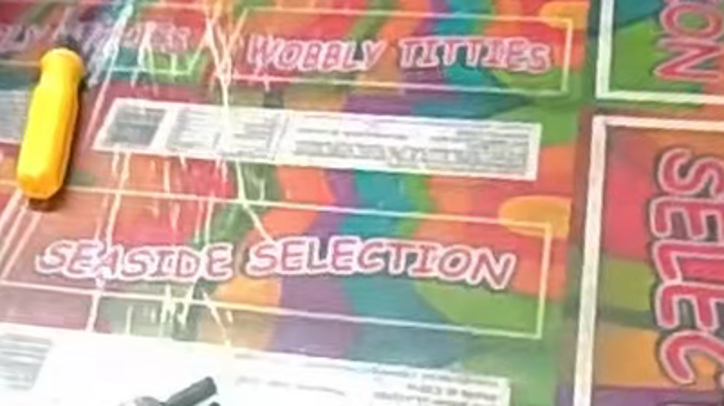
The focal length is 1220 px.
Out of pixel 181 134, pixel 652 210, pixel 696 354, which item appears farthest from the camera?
pixel 181 134

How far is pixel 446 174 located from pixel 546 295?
6.2 cm

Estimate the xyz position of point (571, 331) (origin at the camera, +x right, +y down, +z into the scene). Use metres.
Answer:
(0.059, 0.036, 0.349)

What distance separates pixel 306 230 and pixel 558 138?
9.3 cm

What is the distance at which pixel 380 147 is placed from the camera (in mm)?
416

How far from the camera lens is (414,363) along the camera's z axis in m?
0.343

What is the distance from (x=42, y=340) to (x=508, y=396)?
0.137 meters

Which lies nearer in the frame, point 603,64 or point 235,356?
point 235,356

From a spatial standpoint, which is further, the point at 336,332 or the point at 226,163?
the point at 226,163

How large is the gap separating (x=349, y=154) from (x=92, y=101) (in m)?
0.101

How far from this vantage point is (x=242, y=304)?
0.363m

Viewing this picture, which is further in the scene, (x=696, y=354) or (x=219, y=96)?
(x=219, y=96)

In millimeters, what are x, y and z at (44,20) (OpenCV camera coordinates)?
(-129, -74, 488)

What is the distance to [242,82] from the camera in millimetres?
450

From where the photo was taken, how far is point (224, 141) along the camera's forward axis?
0.423 m

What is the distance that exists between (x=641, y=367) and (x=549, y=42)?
0.156 meters

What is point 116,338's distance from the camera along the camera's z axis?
0.355 metres

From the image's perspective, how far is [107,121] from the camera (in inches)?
17.07

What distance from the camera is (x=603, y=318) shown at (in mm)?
352

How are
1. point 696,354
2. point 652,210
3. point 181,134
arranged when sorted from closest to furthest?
point 696,354 → point 652,210 → point 181,134

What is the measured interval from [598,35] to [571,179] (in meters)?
0.084

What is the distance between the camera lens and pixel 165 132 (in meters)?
0.429

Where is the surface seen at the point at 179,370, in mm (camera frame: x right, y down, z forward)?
(-51, 47, 339)
